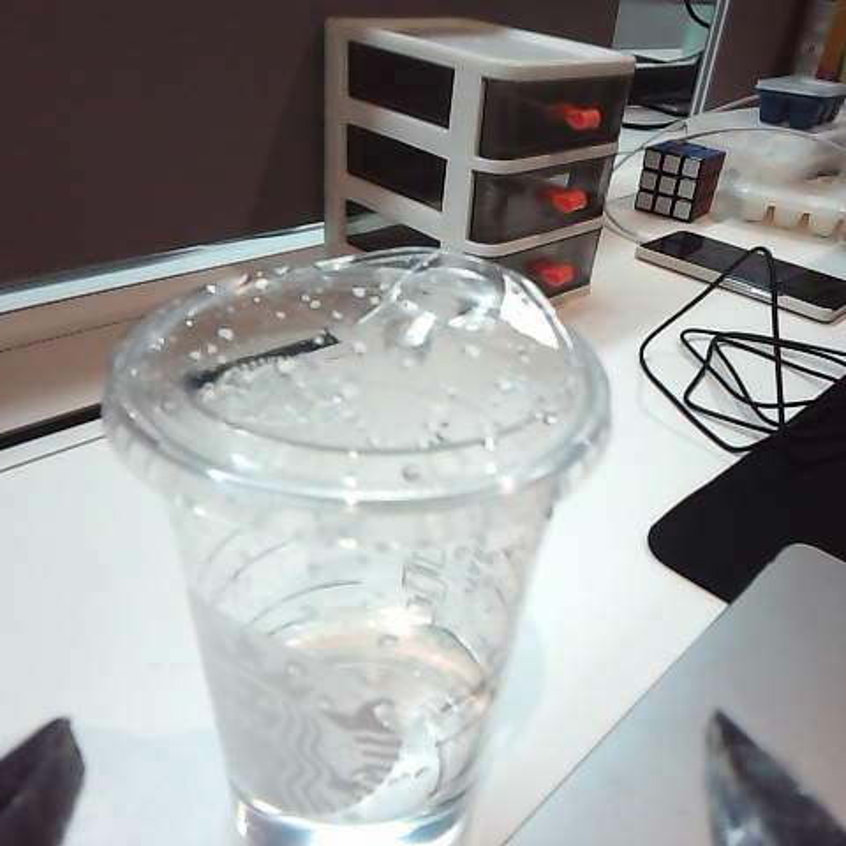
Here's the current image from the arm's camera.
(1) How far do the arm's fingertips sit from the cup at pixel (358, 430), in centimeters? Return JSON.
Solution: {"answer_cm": 5.8}
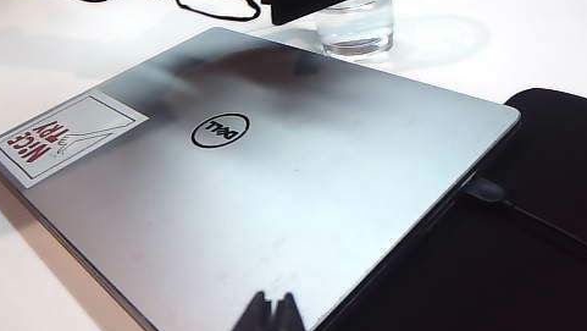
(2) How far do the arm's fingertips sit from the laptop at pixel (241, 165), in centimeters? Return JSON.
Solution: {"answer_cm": 24.6}
